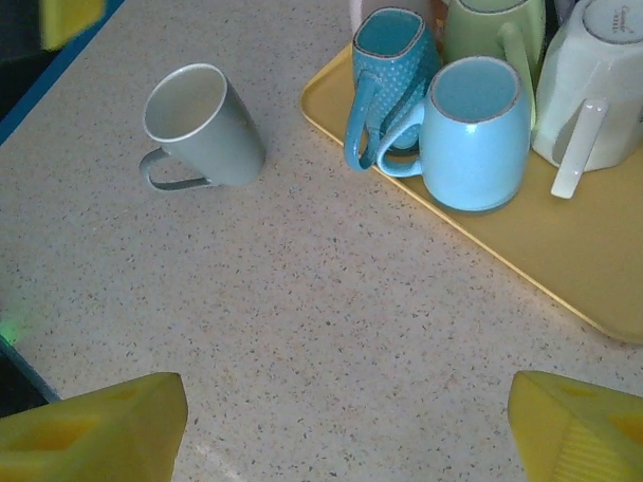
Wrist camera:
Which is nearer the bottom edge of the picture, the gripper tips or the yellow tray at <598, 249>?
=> the gripper tips
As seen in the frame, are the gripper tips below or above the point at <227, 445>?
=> above
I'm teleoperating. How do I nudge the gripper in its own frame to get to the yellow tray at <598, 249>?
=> 18.8 centimeters to the right, 6.9 centimeters down, 20.1 centimeters forward
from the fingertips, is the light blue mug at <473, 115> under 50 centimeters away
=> yes
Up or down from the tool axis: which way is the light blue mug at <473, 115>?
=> up
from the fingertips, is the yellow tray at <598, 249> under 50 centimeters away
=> yes
